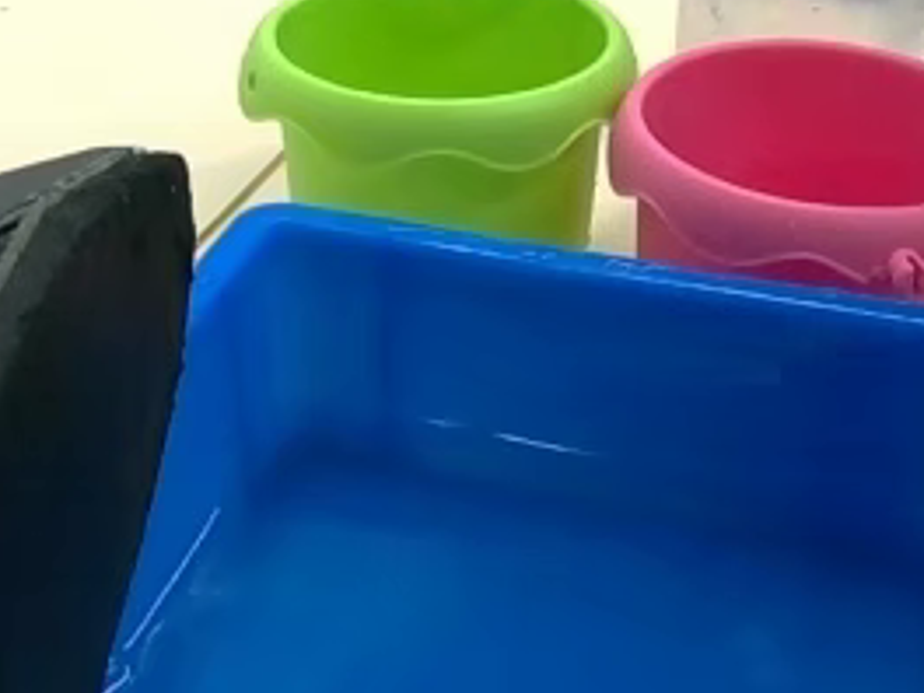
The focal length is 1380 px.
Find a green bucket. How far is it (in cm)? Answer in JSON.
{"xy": [467, 127], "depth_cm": 36.0}
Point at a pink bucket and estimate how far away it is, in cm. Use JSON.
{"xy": [792, 162], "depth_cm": 40.9}
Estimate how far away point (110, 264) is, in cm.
8.0
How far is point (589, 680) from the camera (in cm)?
29.5
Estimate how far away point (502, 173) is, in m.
0.37
